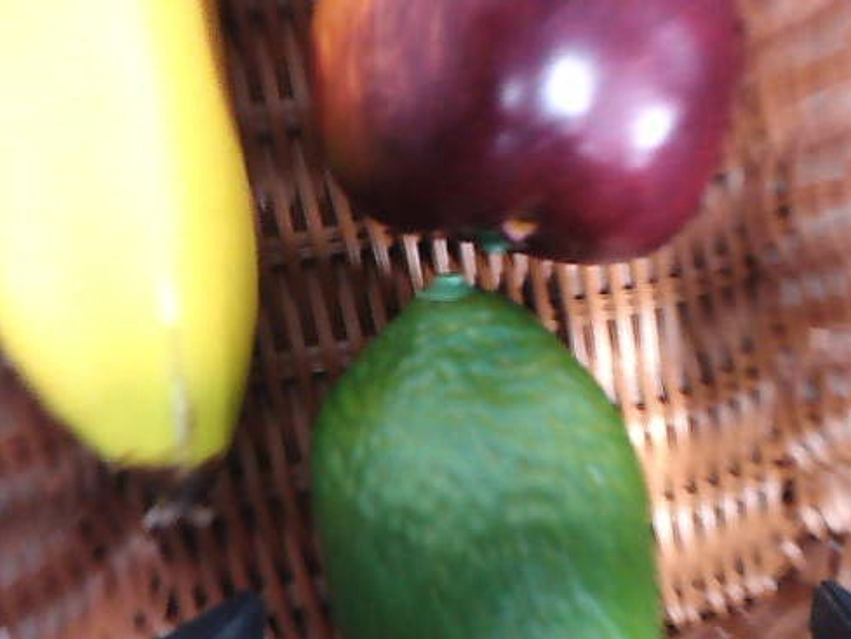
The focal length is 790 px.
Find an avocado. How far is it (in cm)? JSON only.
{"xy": [479, 491], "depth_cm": 10.8}
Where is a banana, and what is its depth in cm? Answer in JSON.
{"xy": [115, 244], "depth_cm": 11.1}
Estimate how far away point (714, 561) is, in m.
0.18
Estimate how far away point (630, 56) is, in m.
0.10
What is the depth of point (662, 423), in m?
0.17
